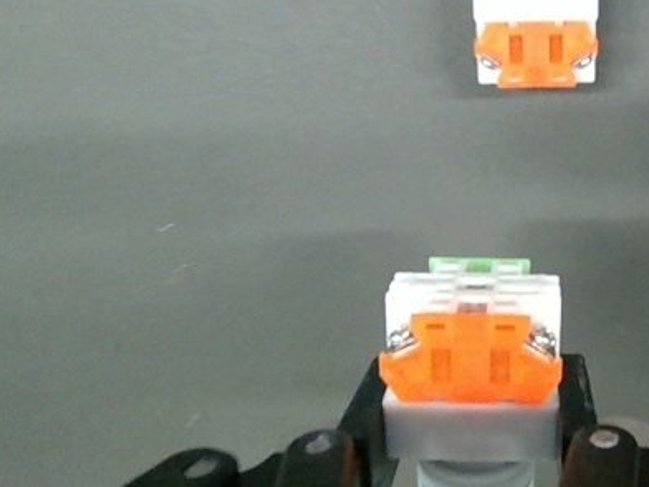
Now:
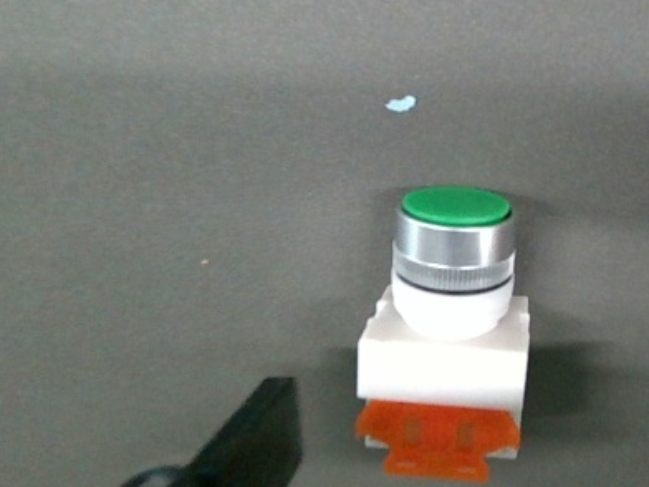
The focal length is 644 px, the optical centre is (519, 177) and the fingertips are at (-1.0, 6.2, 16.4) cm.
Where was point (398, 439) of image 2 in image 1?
[506, 56]
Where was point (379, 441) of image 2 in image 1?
[492, 60]
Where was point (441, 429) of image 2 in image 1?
[537, 43]
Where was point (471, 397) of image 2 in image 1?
[558, 14]
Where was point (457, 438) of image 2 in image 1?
[550, 50]
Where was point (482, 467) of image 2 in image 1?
[571, 74]
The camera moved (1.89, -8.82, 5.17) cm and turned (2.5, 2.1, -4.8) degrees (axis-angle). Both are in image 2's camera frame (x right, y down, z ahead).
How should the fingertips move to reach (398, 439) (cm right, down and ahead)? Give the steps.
Same point in image 1: (506, 56)
Lens distortion: small
Corrected for the turn = (506, 56) rotated by (-2.5, -2.1, 4.8) degrees = (492, 83)
Disparity in y = 83 - 439 = -356 px
Pixels from centre = 83 - 177 = -94 px
Depth = (focal length * move down - pixels from centre * move ahead) / disparity = (644 * (-8.82) - (-94) * 5.17) / (-356) = (-5680.08 - (-485.98)) / (-356) = -5194.1 / (-356) = 14.6 cm
Right of the camera = (x - centre x) * depth / focal length = (398 - 519) * 14.6 / 644 = -2.7 cm
Down from the camera = (y - centre y) * depth / focal length = (439 - 177) * 14.6 / 644 = 5.9 cm
Offset = (right, down, depth) - fingertips = (-2.7, 5.9, 14.6) - (-1.0, 6.2, 16.4) = (-1.7, -0.3, -1.8) cm
Between the fingers? yes
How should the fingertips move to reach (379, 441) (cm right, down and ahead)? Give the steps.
Same point in image 1: (492, 60)
Lens distortion: small
Corrected for the turn = (492, 60) rotated by (-2.5, -2.1, 4.8) degrees = (477, 86)
Disparity in y = 86 - 441 = -355 px
Pixels from centre = 86 - 177 = -91 px
Depth = (focal length * move down - pixels from centre * move ahead) / disparity = (644 * (-8.82) - (-91) * 5.17) / (-355) = (-5680.08 - (-470.47)) / (-355) = -5209.61 / (-355) = 14.7 cm
Right of the camera = (x - centre x) * depth / focal length = (379 - 519) * 14.7 / 644 = -3.2 cm
Down from the camera = (y - centre y) * depth / focal length = (441 - 177) * 14.7 / 644 = 6.0 cm
Offset = (right, down, depth) - fingertips = (-3.2, 6.0, 14.7) - (-1.0, 6.2, 16.4) = (-2.2, -0.2, -1.7) cm
Between the fingers? maybe
